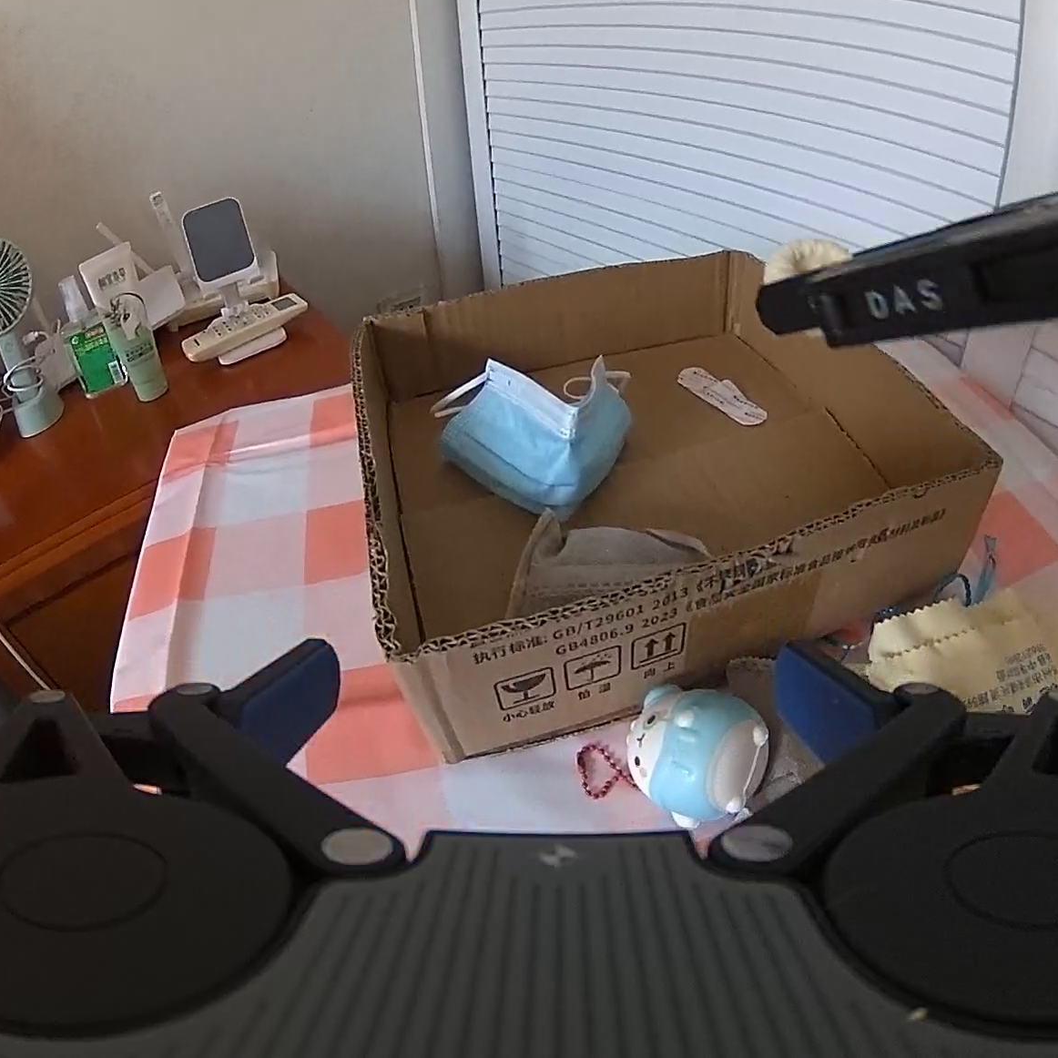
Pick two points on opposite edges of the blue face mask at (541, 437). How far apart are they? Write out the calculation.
True size ≈ 9.2 cm
Endpoints: (439, 439), (625, 436)
Size in pixels = sqrt((625 - 439)^2 + (439 - 436)^2) = 186 px
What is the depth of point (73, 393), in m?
0.595
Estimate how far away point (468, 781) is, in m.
0.238
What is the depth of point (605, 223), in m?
0.768
